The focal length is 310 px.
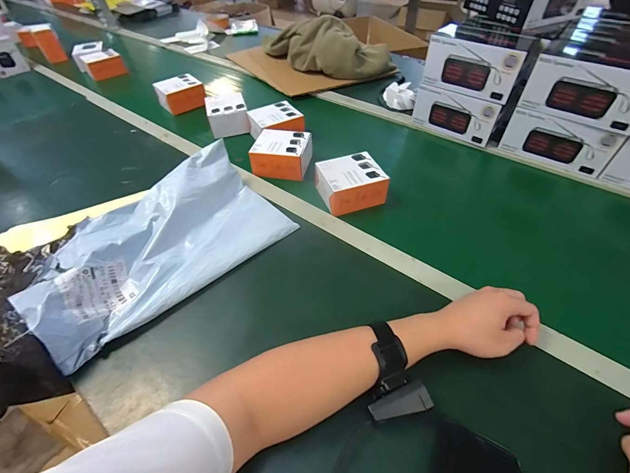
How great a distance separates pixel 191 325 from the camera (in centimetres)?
43.6

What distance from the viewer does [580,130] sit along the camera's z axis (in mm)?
586

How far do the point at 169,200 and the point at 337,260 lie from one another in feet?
0.98

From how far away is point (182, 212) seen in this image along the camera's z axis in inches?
20.71

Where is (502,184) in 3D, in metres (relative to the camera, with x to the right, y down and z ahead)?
(0.449, -0.126, 0.742)

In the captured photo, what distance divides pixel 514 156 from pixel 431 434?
60.3 cm

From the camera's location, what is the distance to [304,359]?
333 millimetres

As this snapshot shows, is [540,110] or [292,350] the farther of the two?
[540,110]

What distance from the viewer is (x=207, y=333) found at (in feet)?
1.40

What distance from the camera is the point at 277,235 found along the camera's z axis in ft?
1.76

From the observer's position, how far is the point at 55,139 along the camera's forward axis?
32.37 inches

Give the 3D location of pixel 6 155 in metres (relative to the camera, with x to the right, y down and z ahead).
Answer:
(-0.748, -0.197, 0.752)

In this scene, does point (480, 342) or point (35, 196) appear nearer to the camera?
point (480, 342)

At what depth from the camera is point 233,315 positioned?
439 mm

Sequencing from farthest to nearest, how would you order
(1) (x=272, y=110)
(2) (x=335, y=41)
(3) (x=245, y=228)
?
1. (2) (x=335, y=41)
2. (1) (x=272, y=110)
3. (3) (x=245, y=228)

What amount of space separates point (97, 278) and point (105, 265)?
0.074ft

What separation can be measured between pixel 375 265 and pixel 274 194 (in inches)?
9.88

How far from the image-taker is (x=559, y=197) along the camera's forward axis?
0.69 meters

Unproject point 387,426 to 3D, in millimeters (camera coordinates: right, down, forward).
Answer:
(80, 209, 350)

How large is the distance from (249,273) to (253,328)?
0.09 m

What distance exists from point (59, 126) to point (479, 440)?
1154mm

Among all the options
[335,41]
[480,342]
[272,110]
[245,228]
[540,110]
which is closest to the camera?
[480,342]

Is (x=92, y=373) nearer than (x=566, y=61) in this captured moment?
Yes
